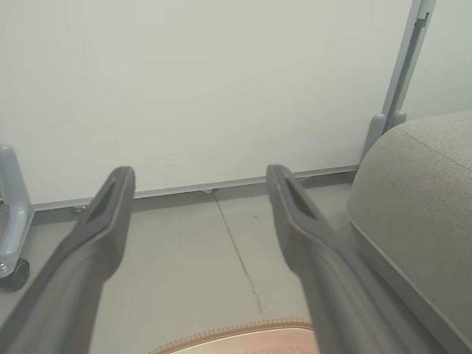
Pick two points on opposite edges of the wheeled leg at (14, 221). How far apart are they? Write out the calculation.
True size ≈ 26.6 cm
Endpoints: (14, 290), (15, 154)
Size in pixels = √((15 - 14)² + (290 - 154)²) = 136 px
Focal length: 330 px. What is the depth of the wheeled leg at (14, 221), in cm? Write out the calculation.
Distance from the camera = focal length × true size / size in pixels = 330 × 26.6 / 136 = 64.5 cm
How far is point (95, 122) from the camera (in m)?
0.703
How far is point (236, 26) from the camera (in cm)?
68.6
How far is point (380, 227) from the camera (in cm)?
59.6
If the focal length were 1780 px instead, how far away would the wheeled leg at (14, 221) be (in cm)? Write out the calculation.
Distance from the camera = focal length × true size / size in pixels = 1780 × 26.6 / 136 = 348.1 cm
